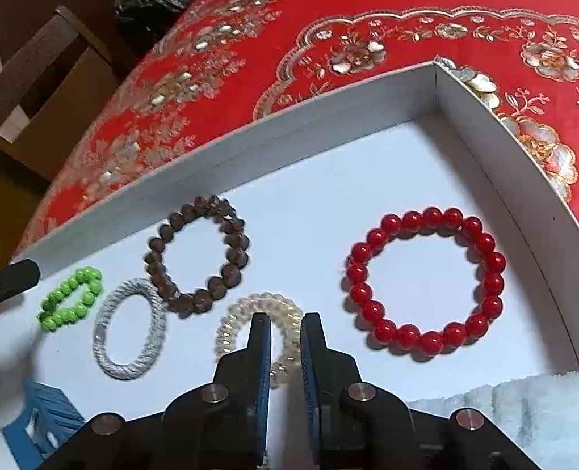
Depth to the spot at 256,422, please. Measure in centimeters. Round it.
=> Somewhere near 7 centimeters.
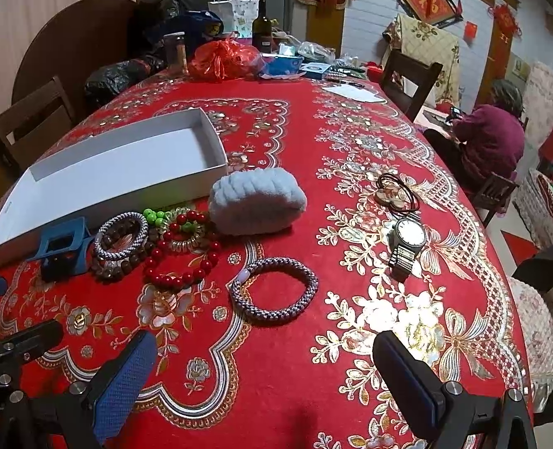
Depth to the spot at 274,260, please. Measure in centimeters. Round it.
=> Somewhere near 20 centimeters.
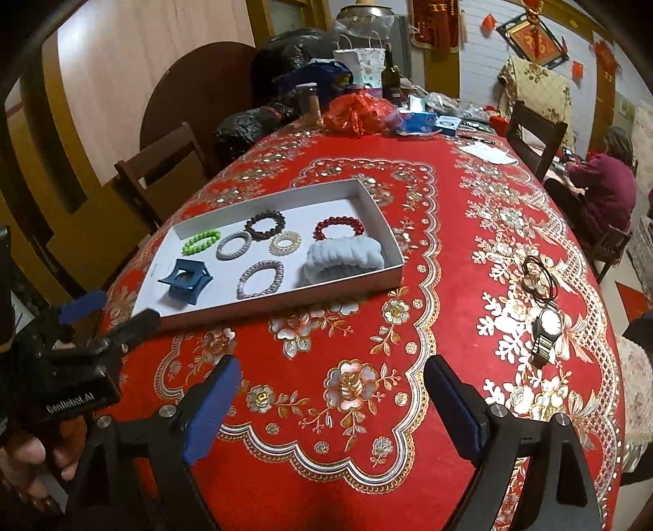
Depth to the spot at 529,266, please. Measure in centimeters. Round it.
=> Somewhere near 26 centimeters.
